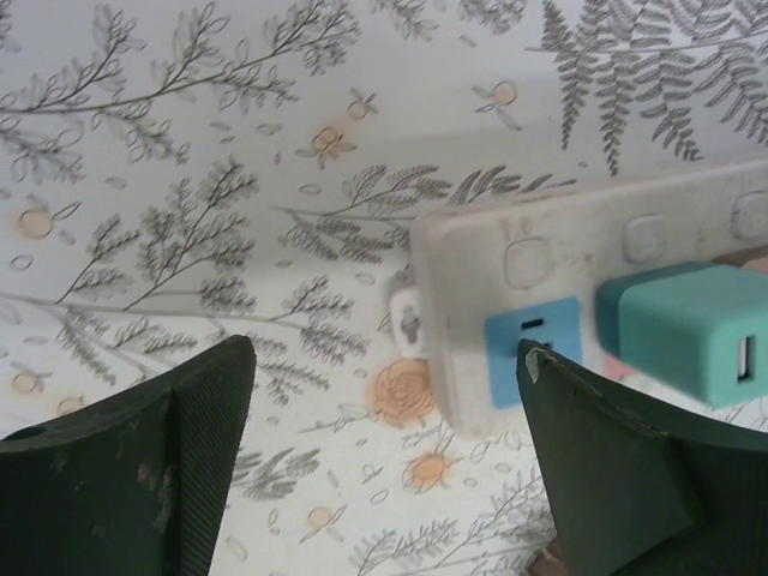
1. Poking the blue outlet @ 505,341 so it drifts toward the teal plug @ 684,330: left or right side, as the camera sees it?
left
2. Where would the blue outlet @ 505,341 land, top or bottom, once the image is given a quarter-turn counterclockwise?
top
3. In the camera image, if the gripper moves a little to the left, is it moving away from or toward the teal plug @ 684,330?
away from
